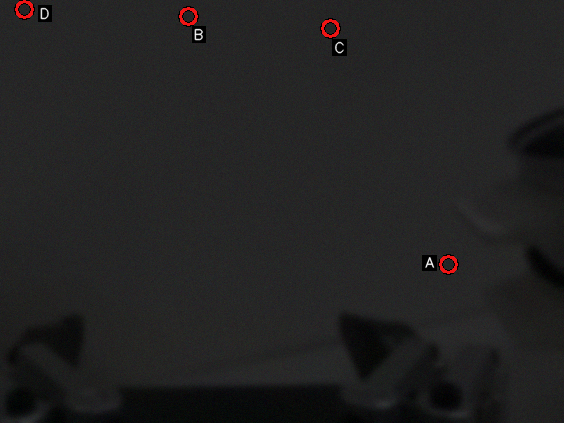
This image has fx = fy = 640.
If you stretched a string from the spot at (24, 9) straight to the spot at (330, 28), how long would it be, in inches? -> 12.9 inches.
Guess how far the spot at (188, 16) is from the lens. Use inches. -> 25.8 inches.
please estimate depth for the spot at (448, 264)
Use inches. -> 28.0 inches.
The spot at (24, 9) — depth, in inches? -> 25.6 inches.
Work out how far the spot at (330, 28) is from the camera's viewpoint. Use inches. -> 26.0 inches.
